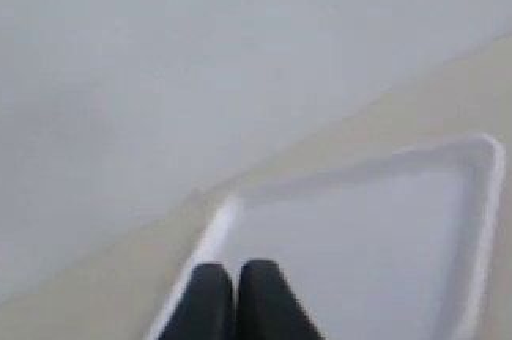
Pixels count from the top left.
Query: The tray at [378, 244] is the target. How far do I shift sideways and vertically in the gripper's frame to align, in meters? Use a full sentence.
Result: The sideways and vertical offset from the gripper's axis to the tray at [378, 244] is 0.104 meters to the right and 0.207 meters down.
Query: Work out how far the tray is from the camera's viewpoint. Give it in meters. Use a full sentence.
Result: In this image, the depth of the tray is roughly 0.546 meters.
